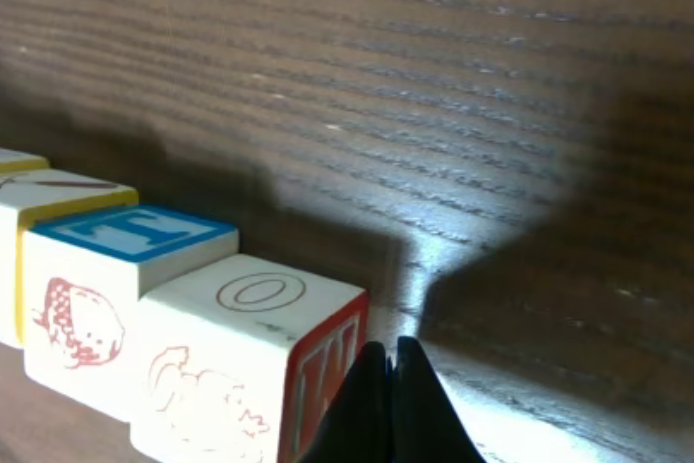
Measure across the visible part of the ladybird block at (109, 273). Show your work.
Actual size: about 4.0 cm
Opposite edges: (40, 381), (153, 208)
Size in pixels = sqrt((153 - 40)^2 + (381 - 208)^2) = 207 px
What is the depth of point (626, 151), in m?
0.089
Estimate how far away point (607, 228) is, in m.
0.092
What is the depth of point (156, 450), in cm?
9.4
